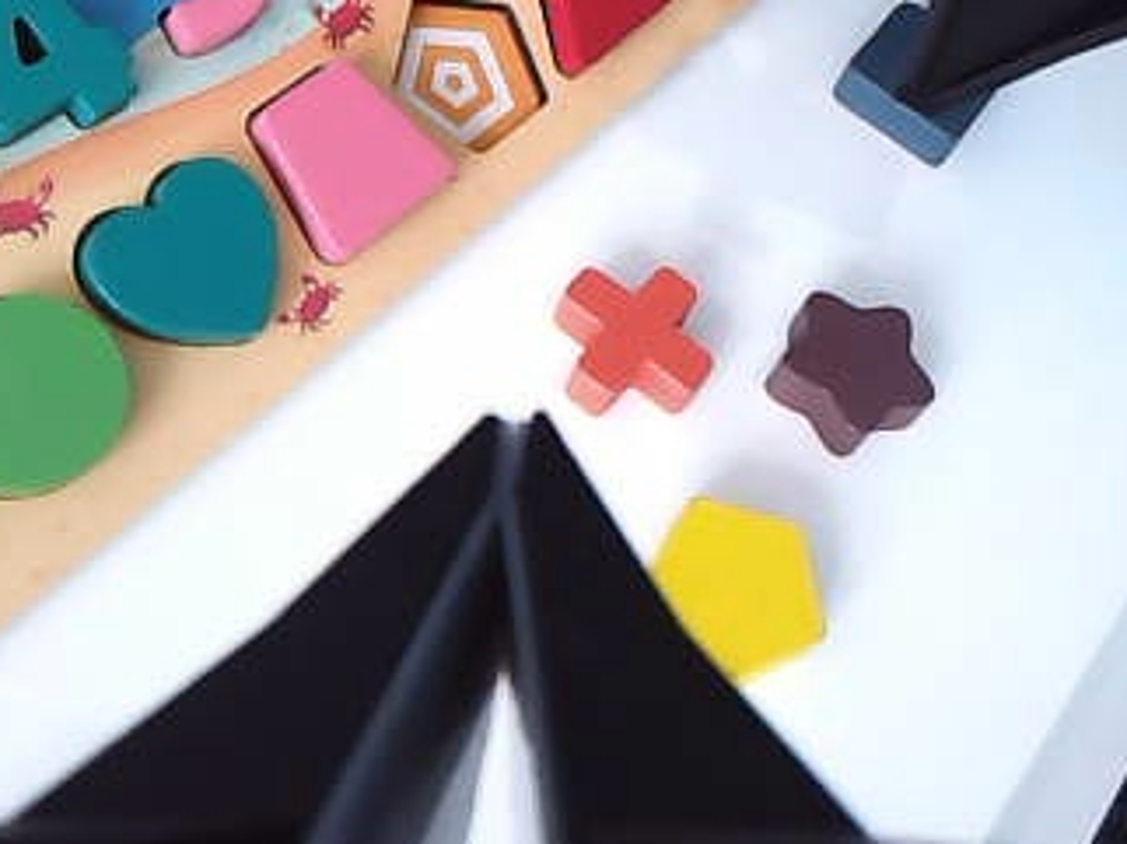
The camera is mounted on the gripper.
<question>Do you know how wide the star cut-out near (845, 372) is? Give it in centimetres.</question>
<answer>3.7 centimetres.</answer>
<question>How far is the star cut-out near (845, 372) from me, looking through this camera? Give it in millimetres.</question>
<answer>369 millimetres.</answer>
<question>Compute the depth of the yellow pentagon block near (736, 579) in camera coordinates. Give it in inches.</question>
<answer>13.6 inches.</answer>
